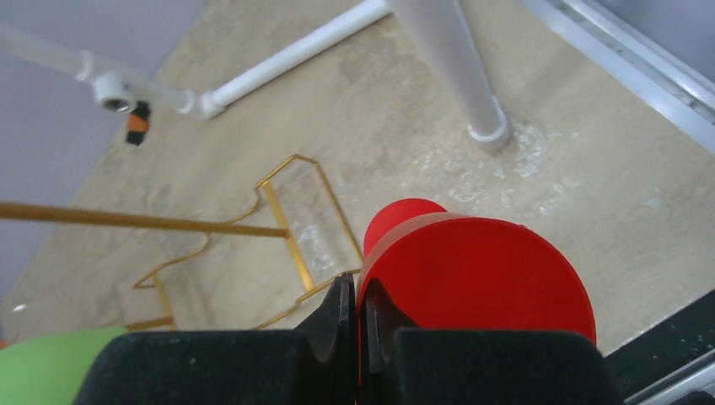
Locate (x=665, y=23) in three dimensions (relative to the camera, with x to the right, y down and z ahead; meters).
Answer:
(0.264, -0.160, 0.316)

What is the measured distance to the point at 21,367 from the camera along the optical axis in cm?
26.4

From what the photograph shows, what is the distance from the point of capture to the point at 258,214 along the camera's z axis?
0.502 meters

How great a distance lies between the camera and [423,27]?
0.172 metres

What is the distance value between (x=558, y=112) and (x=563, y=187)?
7.2 centimetres

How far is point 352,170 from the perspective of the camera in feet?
1.449

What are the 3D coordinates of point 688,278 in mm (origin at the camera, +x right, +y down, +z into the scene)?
(267, 60, 297)

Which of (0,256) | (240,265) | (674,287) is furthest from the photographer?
(0,256)

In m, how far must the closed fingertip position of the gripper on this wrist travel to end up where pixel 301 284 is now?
0.332

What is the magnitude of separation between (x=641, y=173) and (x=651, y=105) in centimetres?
6.0

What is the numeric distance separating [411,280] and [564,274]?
0.058 metres

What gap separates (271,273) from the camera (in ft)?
1.592

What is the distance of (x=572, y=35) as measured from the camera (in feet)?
1.153

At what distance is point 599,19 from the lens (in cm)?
35.3

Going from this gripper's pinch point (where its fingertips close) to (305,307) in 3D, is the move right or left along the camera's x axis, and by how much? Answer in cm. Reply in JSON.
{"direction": "left", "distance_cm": 7.0}

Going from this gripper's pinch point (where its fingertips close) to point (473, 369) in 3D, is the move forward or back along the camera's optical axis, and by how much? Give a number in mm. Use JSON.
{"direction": "back", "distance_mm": 114}

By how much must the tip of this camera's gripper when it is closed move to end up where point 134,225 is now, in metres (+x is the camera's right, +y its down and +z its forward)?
(-0.164, -0.022, 0.116)

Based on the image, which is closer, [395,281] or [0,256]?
[395,281]

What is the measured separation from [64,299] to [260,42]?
2.063 ft

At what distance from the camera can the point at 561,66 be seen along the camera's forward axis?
349 millimetres

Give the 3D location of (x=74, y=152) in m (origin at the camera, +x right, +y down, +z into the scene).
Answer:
(-0.522, -0.097, 0.652)

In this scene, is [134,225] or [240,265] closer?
[134,225]

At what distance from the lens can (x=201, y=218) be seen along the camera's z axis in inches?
21.71

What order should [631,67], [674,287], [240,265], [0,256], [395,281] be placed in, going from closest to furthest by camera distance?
[395,281] → [674,287] → [631,67] → [240,265] → [0,256]

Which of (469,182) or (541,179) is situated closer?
(541,179)

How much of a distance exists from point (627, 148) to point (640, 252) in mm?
91

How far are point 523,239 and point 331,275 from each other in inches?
12.93
